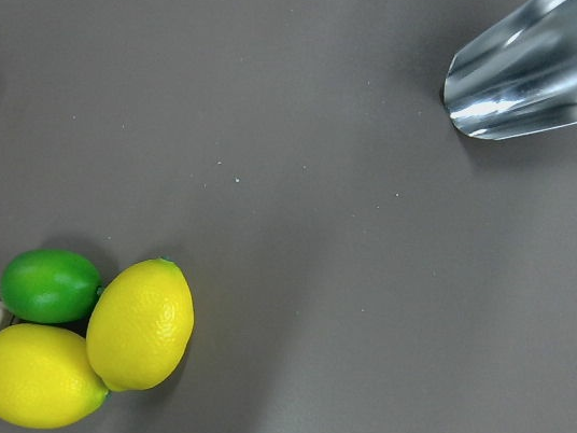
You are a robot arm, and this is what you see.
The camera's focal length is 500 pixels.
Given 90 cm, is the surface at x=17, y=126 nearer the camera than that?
Yes
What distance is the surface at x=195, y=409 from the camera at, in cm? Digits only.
35.9
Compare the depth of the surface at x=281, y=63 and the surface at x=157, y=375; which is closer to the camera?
surface at x=157, y=375
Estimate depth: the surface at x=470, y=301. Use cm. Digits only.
35.5
